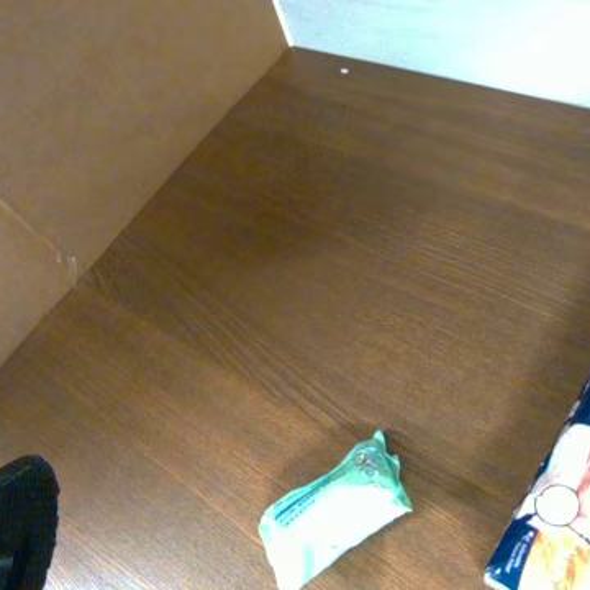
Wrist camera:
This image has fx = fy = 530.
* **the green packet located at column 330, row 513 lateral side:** left
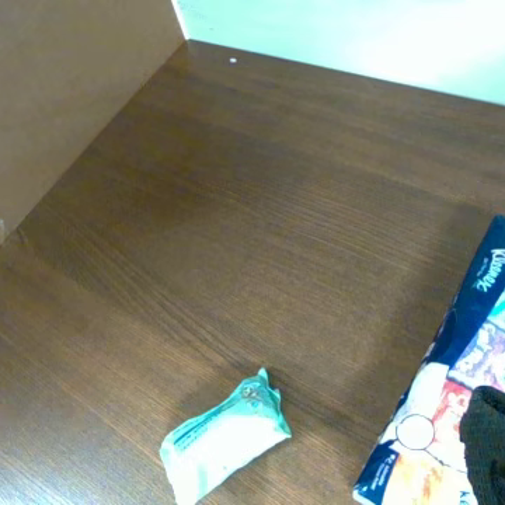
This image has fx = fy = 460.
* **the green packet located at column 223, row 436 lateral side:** left
